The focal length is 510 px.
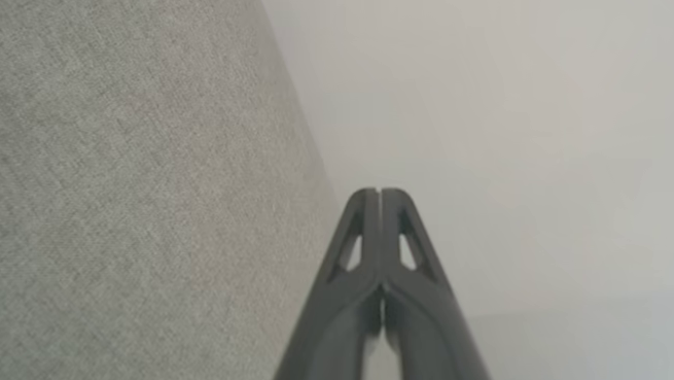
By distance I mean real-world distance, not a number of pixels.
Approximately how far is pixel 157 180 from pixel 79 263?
0.052 metres

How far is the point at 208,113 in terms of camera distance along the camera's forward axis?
0.278m

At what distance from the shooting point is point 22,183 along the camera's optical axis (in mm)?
171

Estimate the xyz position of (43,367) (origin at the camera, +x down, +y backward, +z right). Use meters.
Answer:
(0.056, -0.176, -0.093)

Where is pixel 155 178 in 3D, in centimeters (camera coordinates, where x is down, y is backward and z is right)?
(-0.6, -23.0, -8.0)

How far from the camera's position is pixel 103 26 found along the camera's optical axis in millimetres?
210

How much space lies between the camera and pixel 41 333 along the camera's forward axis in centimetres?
17.6

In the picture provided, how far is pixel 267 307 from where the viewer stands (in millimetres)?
309

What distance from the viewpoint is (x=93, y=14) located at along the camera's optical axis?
8.10 inches

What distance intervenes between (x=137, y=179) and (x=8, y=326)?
7.3cm

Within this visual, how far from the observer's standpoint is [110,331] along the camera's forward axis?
20.1cm

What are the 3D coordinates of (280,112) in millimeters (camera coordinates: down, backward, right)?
(-58, -380, -43)

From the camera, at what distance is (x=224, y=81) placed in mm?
301

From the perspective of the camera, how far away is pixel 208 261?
261mm

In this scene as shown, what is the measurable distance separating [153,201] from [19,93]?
0.072 m
